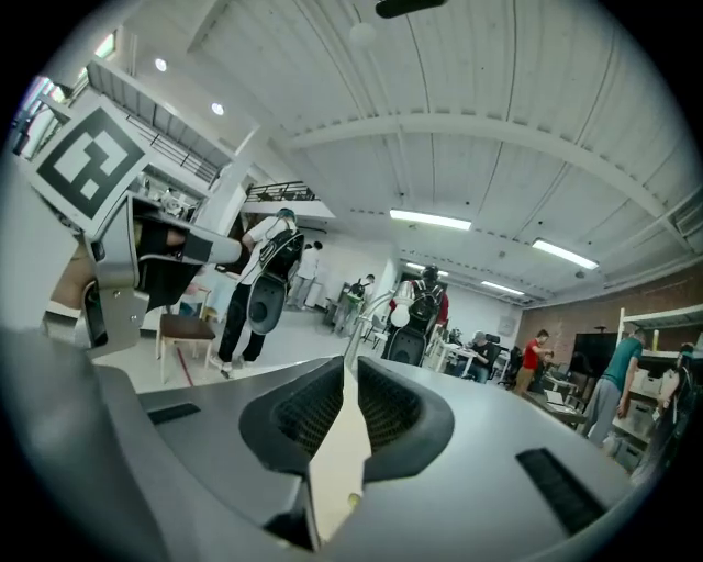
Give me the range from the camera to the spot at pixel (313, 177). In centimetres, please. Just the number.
261.3
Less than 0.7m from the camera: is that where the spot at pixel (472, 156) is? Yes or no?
No.
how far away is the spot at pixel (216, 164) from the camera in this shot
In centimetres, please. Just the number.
129.2
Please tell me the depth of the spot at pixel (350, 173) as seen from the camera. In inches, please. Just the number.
95.9
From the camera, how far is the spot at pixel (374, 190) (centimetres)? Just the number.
264.9
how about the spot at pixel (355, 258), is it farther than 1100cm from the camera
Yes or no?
No.
